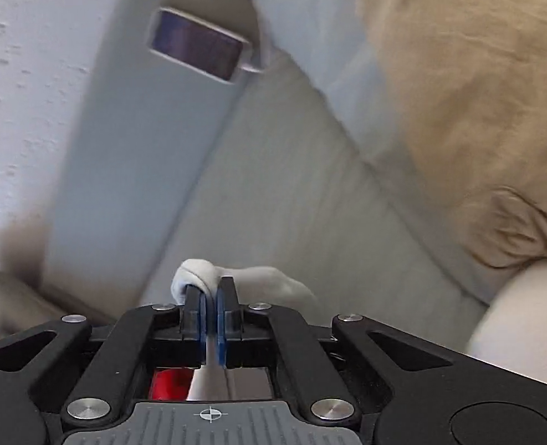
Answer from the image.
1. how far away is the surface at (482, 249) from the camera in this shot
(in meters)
Approximately 0.209 m
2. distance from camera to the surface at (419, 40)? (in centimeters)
Approximately 20.9 cm
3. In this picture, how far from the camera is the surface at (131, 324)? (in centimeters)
Approximately 8.9 cm
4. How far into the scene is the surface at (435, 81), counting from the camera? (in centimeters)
Approximately 20.2 cm
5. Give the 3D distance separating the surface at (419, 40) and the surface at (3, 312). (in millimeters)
Approximately 1151 mm
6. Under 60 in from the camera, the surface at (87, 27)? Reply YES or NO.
YES
